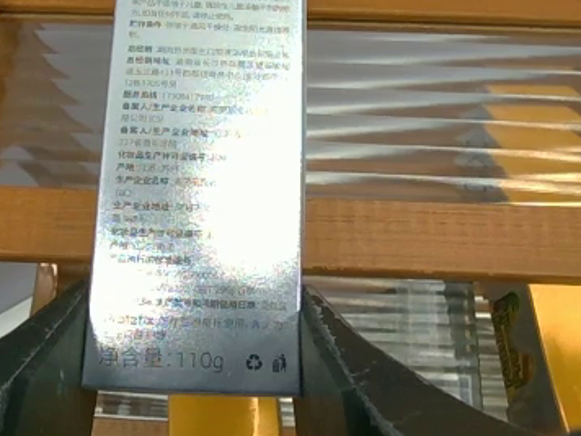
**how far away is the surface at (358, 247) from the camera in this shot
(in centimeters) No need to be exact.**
Approximately 17 centimeters.

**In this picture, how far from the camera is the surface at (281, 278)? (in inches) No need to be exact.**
Approximately 5 inches.

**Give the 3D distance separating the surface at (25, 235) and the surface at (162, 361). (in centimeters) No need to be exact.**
Straight line: 7 centimeters.

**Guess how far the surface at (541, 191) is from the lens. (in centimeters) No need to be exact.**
Estimated at 19 centimeters.

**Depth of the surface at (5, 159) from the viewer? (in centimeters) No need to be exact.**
About 19 centimeters from the camera.

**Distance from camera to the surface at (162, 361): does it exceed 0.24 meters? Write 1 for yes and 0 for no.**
0

